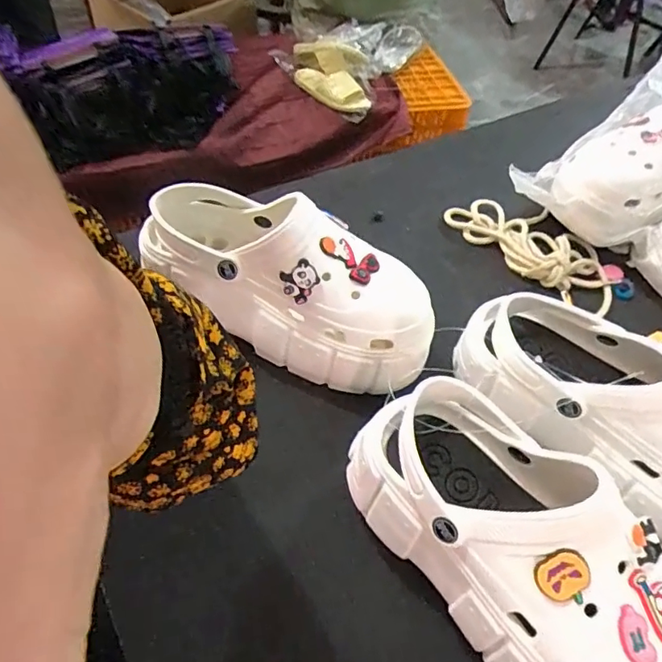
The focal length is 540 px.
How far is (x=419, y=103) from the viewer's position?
148.0 centimetres

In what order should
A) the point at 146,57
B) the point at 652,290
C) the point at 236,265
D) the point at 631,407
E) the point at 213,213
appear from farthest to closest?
the point at 146,57 > the point at 652,290 > the point at 213,213 > the point at 236,265 > the point at 631,407

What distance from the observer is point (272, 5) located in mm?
2142

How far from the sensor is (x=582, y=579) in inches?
10.85

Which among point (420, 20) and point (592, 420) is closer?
point (592, 420)

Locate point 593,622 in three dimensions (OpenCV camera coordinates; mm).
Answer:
(135, 150, 275)

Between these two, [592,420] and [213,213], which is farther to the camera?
[213,213]

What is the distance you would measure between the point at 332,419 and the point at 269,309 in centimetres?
10.1

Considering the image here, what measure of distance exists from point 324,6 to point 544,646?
1792 millimetres

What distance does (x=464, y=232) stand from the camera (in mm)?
569

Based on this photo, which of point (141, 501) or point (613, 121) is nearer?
point (141, 501)

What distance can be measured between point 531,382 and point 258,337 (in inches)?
8.35

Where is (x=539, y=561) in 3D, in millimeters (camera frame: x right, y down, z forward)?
(109, 121, 280)

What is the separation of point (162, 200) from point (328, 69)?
118.3 cm

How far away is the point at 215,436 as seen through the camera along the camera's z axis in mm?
204

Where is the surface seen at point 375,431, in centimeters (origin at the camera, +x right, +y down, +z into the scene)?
(2.9, 6.6, 35.0)

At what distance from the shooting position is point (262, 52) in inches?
65.36

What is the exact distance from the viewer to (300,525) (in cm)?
37.6

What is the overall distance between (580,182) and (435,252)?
153 millimetres

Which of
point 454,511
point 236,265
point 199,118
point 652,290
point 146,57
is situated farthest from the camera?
point 199,118

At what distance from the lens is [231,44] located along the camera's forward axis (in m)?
1.33

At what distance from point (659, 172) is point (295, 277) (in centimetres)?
38.8

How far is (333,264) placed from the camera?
0.40m
